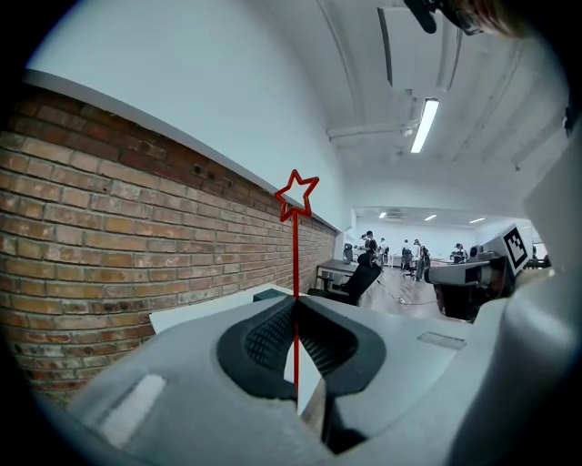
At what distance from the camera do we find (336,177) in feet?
7.79

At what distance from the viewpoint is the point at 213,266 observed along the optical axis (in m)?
0.62

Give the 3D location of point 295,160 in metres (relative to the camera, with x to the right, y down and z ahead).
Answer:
(0.023, -0.556, 1.010)

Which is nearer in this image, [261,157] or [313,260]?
[261,157]

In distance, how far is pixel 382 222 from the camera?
4900mm

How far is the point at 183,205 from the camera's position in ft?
1.58

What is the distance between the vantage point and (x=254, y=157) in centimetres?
63.9

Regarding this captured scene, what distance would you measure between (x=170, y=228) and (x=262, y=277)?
68.2 centimetres

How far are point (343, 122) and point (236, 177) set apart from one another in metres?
2.22

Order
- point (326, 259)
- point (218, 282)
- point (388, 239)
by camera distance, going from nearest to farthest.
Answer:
point (218, 282) → point (326, 259) → point (388, 239)

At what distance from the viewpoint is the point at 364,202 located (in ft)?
9.74

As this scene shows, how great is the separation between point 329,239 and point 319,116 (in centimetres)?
212.2

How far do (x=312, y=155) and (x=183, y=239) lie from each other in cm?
134.4

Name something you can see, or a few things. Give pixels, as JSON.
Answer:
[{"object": "thin red star stick", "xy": [296, 239]}]

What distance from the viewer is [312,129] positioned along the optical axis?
1.30 m

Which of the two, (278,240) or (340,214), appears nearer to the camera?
(278,240)

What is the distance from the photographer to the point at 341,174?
9.180ft

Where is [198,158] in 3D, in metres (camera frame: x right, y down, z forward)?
(-0.424, -0.329, 0.510)
